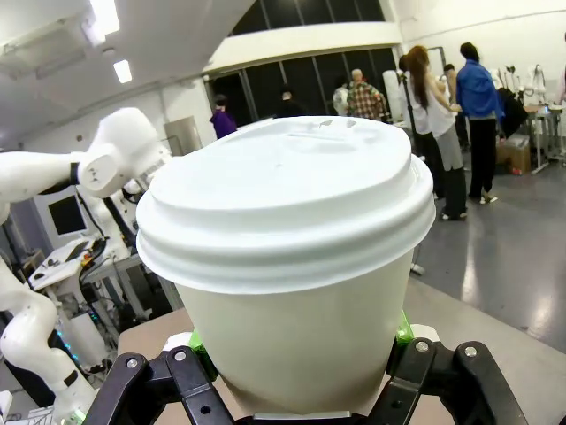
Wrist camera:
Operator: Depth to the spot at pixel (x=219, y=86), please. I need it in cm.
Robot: Estimated at 570.9cm.
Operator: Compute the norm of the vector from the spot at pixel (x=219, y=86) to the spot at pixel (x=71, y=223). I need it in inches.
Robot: My estimate is 161.7in.
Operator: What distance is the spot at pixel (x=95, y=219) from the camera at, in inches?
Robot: About 77.0in from the camera.
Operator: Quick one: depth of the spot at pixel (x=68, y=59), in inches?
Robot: 94.9in or so.
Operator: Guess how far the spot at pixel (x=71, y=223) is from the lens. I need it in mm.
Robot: I'd estimate 2622mm.
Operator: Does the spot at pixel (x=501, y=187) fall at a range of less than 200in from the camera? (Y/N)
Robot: Y
